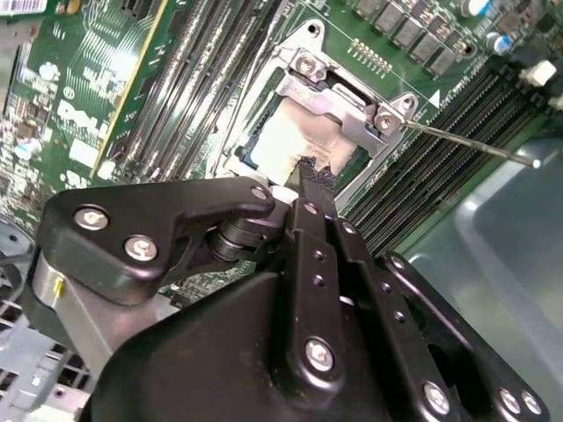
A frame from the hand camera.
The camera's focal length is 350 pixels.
1. Which one is more distant from the lens: the cpu at x=290, y=141 or the thin metal locking lever at x=475, y=145?
the cpu
2. How far is the spot at pixel x=87, y=329 from where the picture was taken, in cm? No need to be exact. Write numbers in words.
seven centimetres
3. depth of the spot at pixel x=438, y=25
Report lengths in cm. No need to be exact. Write numbers in words.
fifteen centimetres
4. whether the spot at pixel x=105, y=316 is farther from the viewer than the spot at pixel x=293, y=158
no
5. Where along the depth axis is the spot at pixel x=256, y=159, counting from the camera, in cm? No need to be exact. Write numbers in words.
eighteen centimetres
6. From the camera, how far is the spot at pixel x=137, y=196, in cm? No need to be exact. Write numbers in words.
eight centimetres
7. Tell me how far into the scene the spot at pixel x=477, y=165 sits, measured from the camera. Report lengths in cm. No need to be exact. Write numbers in words.
eighteen centimetres
